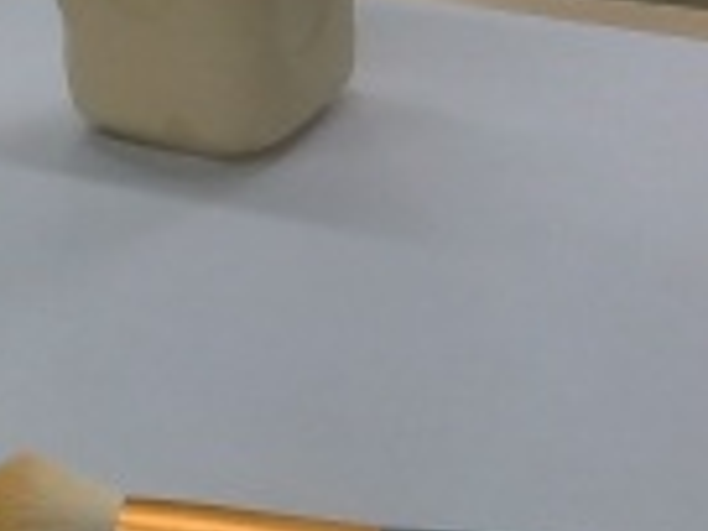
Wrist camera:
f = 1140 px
point (575,210) depth from viewpoint (centimeters) = 33
3D distance between point (216,340) and point (575,210) (centimeters) = 12
direct distance point (216,403)–point (585,424) (centimeters) = 8
Euclidean distance point (642,257) to point (585,2) (centimeters) = 28
point (533,80) observed depth (centimeters) = 42
camera-nearest of point (642,257) and point (216,403) = point (216,403)
point (585,2) depth (from camera) (centimeters) = 56
